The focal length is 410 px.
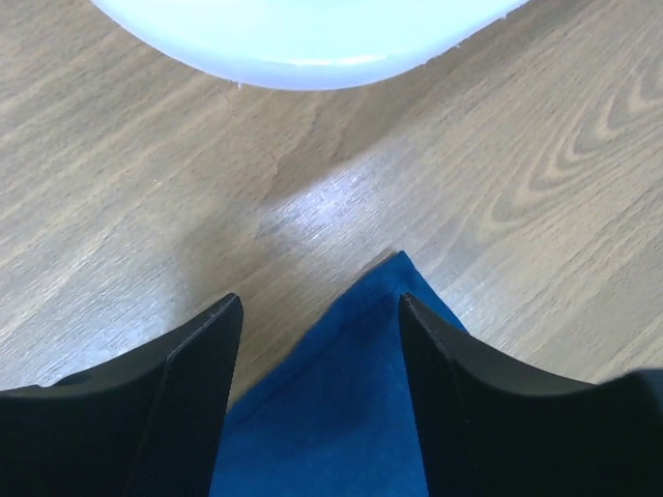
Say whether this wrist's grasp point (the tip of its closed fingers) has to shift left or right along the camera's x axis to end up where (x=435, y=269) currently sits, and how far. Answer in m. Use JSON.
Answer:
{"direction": "right", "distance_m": 0.048}

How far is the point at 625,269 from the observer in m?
0.186

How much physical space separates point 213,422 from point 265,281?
0.182ft

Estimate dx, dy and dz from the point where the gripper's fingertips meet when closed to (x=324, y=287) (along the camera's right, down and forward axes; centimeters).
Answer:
(0.2, -0.5, 1.1)

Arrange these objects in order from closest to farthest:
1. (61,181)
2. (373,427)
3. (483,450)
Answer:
(483,450) < (61,181) < (373,427)

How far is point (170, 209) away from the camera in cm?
15.0

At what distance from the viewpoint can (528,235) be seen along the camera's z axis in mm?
177

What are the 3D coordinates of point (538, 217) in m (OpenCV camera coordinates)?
(0.090, -0.014, 0.178)

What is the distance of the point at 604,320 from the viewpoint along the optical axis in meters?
0.184

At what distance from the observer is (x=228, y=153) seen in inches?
6.05

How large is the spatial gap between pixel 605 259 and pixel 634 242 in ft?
0.058

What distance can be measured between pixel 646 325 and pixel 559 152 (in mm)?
92

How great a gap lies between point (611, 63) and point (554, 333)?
12.7 cm

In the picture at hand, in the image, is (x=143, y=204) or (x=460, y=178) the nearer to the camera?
(x=143, y=204)

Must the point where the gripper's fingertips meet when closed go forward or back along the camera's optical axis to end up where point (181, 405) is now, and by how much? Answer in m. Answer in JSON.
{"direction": "back", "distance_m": 0.056}

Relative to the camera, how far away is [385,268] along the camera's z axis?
0.164m

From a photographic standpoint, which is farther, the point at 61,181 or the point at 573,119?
the point at 573,119

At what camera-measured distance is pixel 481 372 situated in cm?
7.8

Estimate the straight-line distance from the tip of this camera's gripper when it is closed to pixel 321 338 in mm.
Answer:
18

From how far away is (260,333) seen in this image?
0.156 meters

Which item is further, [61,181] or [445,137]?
[445,137]

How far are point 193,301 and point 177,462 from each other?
0.227 ft

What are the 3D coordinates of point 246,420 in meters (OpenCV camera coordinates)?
(-0.034, 0.065, 0.154)

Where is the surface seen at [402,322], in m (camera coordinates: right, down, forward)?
(0.025, 0.026, 0.147)

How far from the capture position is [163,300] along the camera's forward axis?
0.149 metres

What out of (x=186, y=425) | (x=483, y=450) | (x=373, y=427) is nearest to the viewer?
(x=483, y=450)

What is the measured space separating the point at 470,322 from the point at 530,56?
120mm
